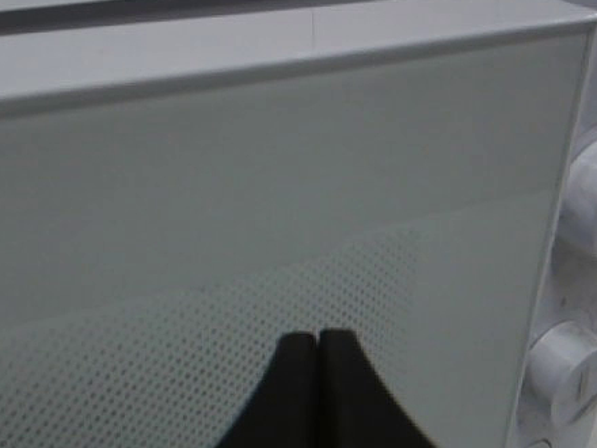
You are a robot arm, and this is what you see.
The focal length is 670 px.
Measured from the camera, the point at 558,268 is 227 millimeters away.
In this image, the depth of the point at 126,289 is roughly 122 millimeters.
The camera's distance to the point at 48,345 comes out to 120 millimeters.
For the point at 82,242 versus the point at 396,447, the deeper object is the point at 82,242.
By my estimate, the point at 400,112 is 132 millimeters from the camera.
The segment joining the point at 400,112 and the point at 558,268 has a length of 122 millimeters.
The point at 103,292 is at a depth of 120 millimeters.
